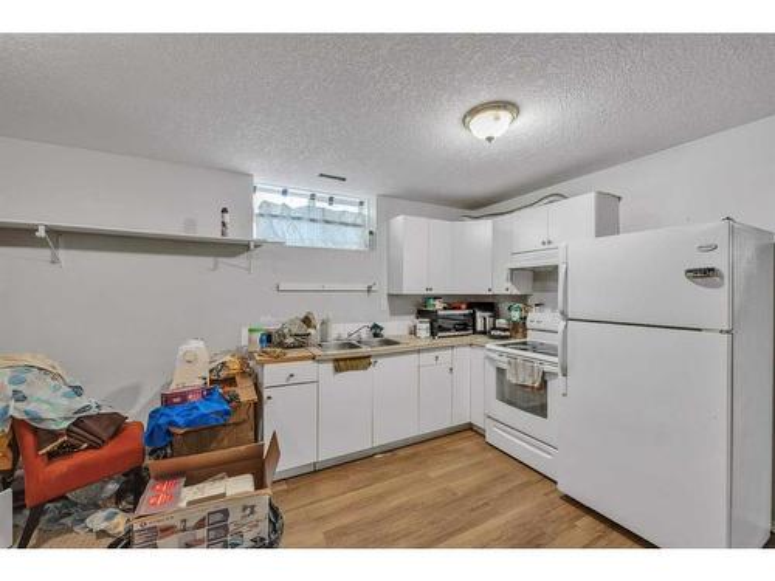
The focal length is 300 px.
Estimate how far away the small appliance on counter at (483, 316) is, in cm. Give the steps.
Opposite edges: (483, 301), (483, 334)
True size ≈ 35.9 cm
Apparent size = 334 − 301 = 33 px
Depth = focal length × true size ÷ apparent size = 300 × 35.9 ÷ 33 = 326.4 cm
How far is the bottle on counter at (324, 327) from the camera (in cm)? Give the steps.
Opposite edges: (325, 316), (324, 342)
True size ≈ 25.0 cm
Apparent size = √((325 − 324)² + (342 − 316)²) = 26 px
Depth = focal length × true size ÷ apparent size = 300 × 25.0 ÷ 26 = 288.5 cm
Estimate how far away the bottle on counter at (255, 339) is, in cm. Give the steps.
Opposite edges: (256, 326), (256, 350)
True size ≈ 20.0 cm
Apparent size = 350 − 326 = 24 px
Depth = focal length × true size ÷ apparent size = 300 × 20.0 ÷ 24 = 250.0 cm
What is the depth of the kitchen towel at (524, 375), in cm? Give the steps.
Opposite edges: (505, 373), (544, 373)
True size ≈ 29.2 cm
Apparent size = 544 − 505 = 39 px
Depth = focal length × true size ÷ apparent size = 300 × 29.2 ÷ 39 = 224.6 cm
